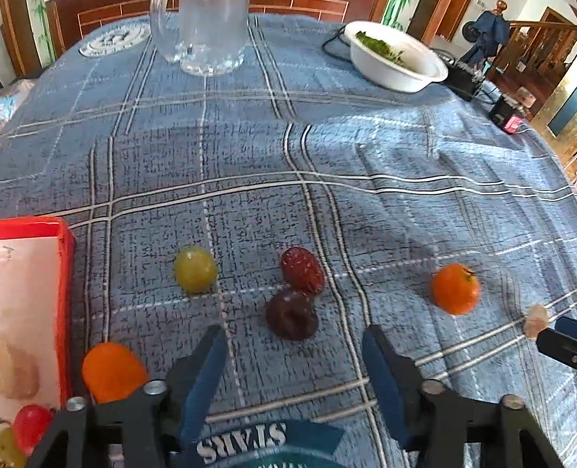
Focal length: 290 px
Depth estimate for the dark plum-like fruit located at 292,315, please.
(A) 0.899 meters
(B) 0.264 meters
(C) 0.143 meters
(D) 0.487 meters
(C) 0.143 meters
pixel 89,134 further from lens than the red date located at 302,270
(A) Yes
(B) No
(A) Yes
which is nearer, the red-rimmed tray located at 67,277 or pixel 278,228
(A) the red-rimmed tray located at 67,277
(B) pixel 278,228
(A) the red-rimmed tray located at 67,277
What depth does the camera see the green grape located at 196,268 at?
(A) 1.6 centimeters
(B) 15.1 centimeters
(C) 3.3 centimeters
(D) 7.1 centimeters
(B) 15.1 centimeters
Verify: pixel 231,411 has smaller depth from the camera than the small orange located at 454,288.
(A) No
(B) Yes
(B) Yes
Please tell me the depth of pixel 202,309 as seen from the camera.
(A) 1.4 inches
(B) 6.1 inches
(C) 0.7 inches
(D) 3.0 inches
(B) 6.1 inches
